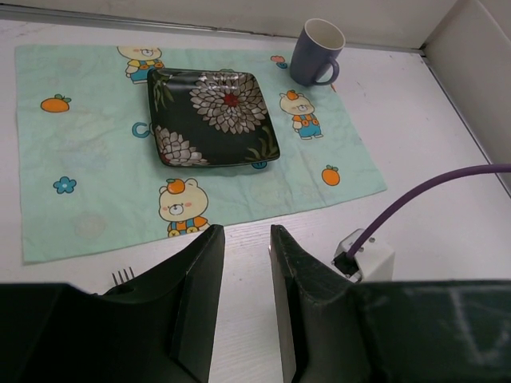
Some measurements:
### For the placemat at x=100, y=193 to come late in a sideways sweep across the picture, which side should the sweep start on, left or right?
right

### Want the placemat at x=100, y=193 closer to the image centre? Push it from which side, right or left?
left

